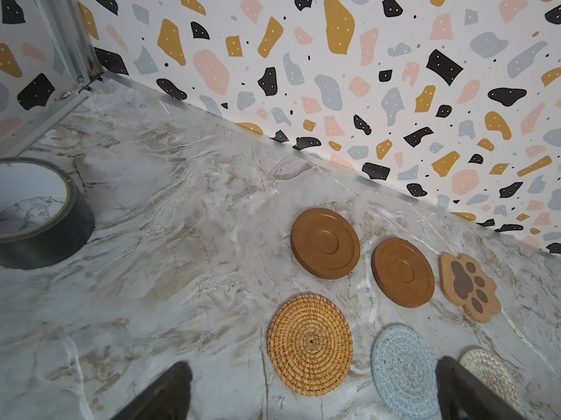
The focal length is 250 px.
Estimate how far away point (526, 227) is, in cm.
57.0
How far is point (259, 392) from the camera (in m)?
0.26
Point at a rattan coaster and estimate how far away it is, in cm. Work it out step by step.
Position in the image: (310, 343)
Opposite edges: (271, 361), (349, 329)
Apparent size = sqrt((349 - 271)^2 + (361 - 329)^2) = 84 px
True size ≈ 10.4 cm
Depth = focal length * true size / apparent size = 250 * 10.4 / 84 = 31.0 cm
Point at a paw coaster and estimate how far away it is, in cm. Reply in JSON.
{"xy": [468, 287], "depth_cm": 43.1}
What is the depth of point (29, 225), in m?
0.27
